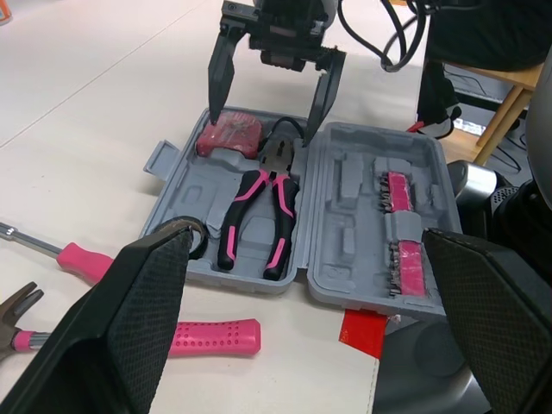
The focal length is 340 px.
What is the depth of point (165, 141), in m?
0.318
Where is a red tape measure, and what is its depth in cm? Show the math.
Location: (230, 134)
Edges: (201, 133), (262, 135)
Size in pixels = sqrt((262 - 201)^2 + (135 - 133)^2) = 61 px
True size ≈ 6.1 cm
Depth = focal length * true size / size in pixels = 340 * 6.1 / 61 = 34.0 cm
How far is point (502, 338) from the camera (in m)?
0.067
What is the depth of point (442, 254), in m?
0.092
